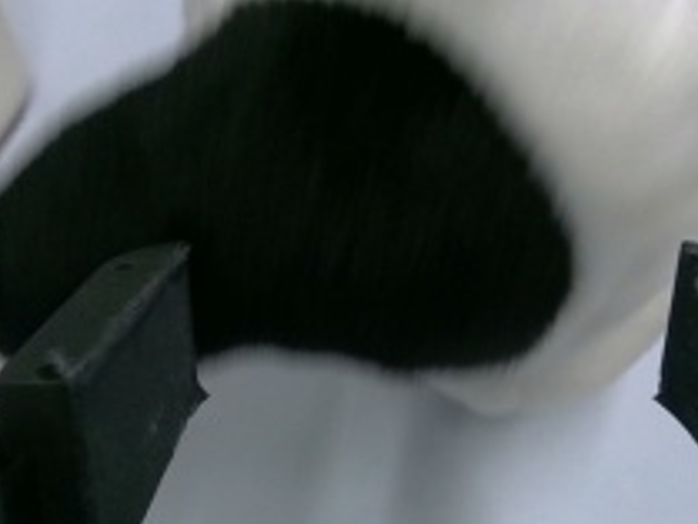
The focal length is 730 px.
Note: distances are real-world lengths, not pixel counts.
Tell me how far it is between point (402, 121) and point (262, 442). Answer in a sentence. The real-world distance between point (402, 121) and point (262, 442) is approximately 0.149 metres.
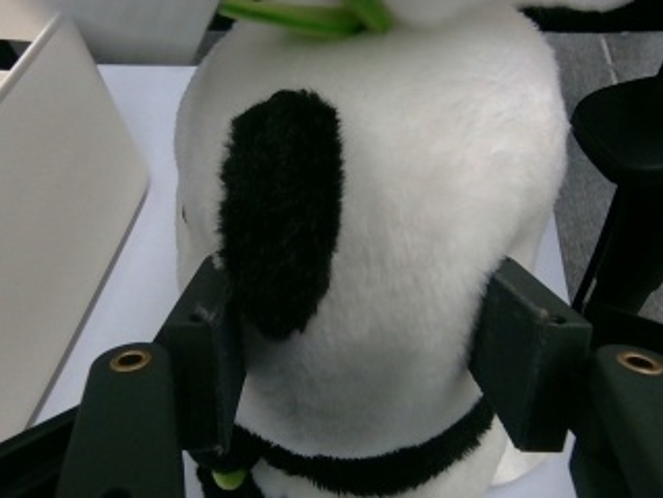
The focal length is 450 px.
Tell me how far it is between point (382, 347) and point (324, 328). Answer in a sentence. The real-world distance between point (382, 347) and point (324, 328) is approximately 0.012 metres.
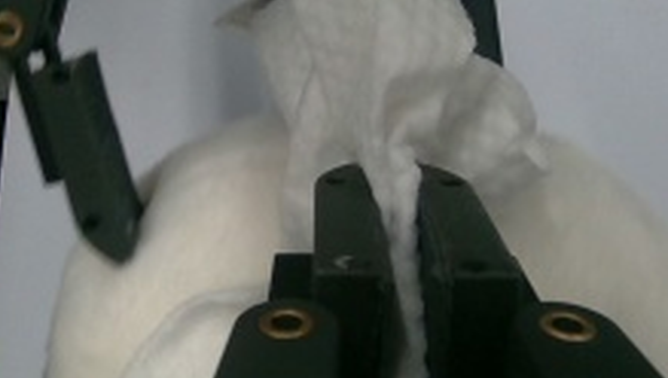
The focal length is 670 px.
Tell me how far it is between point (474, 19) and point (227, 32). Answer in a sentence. The real-world distance between point (474, 19) and point (227, 32) is approximately 0.184 metres.
